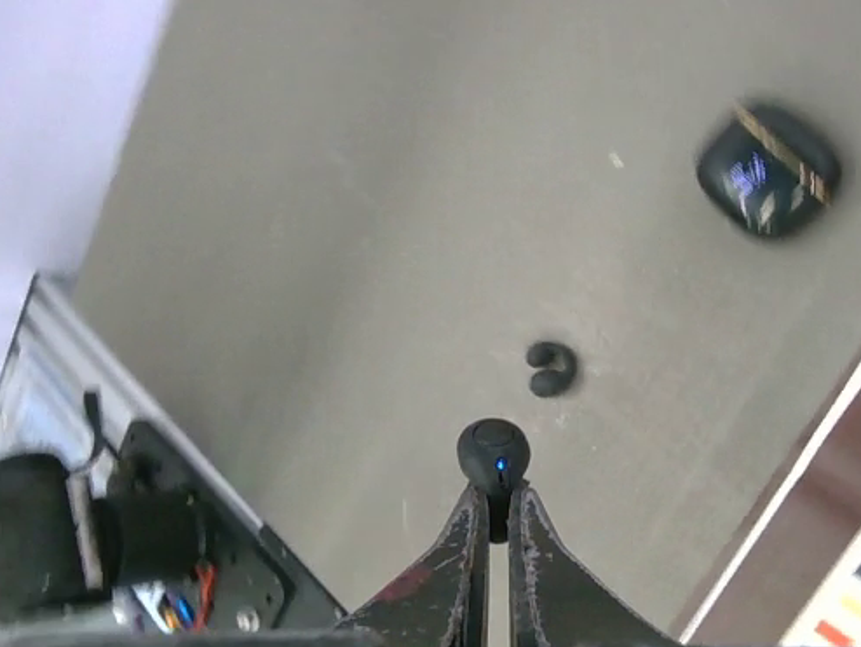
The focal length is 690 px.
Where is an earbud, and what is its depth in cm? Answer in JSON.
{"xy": [553, 356], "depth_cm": 32.4}
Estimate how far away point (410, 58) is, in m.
0.383
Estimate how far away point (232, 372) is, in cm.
45.4
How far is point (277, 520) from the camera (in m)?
0.427
